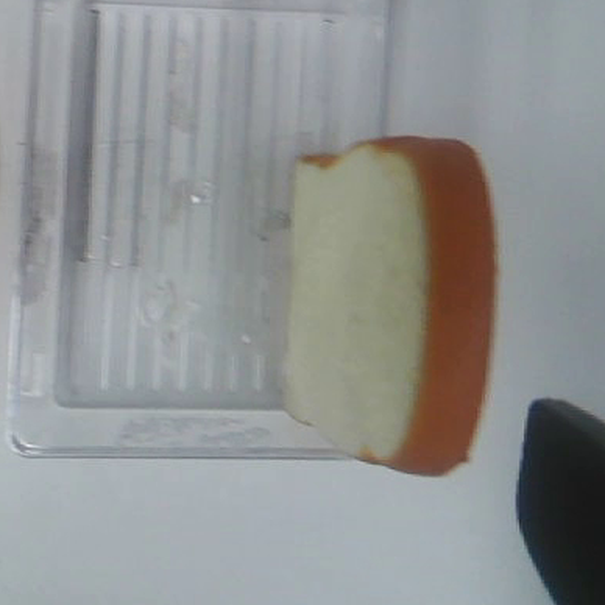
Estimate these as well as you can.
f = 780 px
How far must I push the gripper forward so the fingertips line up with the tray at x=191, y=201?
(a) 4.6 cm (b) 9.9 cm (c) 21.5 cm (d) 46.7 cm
c
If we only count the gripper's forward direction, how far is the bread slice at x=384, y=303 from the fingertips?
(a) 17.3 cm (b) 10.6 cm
b
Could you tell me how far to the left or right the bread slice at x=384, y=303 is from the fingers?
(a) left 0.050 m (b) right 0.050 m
b
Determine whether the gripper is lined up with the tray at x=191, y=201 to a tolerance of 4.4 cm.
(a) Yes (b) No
a
